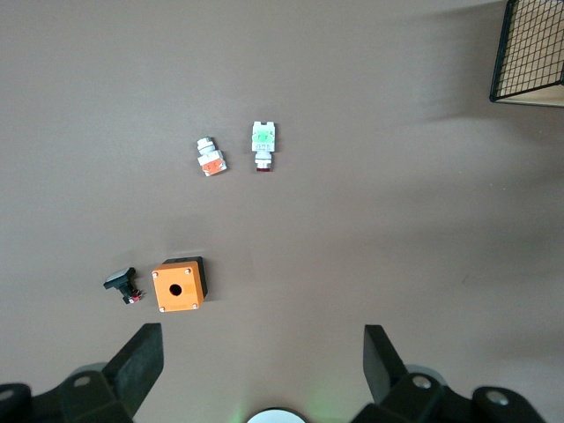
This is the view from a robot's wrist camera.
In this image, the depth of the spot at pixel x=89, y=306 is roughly sixty-six centimetres.
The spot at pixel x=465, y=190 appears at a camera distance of sixty centimetres.
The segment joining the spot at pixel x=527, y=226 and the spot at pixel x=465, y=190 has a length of thirteen centimetres.
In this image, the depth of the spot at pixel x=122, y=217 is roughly sixty-three centimetres.
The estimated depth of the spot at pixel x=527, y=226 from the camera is sixty-one centimetres.
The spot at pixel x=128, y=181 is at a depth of sixty-two centimetres.
